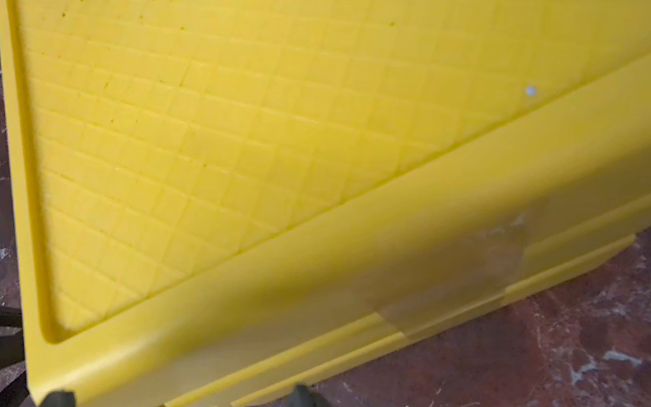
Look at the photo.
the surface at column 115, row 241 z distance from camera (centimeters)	13
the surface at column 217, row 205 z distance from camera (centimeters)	13
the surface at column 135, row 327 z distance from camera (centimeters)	12
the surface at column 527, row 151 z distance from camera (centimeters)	12
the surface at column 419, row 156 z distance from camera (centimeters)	12
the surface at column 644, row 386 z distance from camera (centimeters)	31
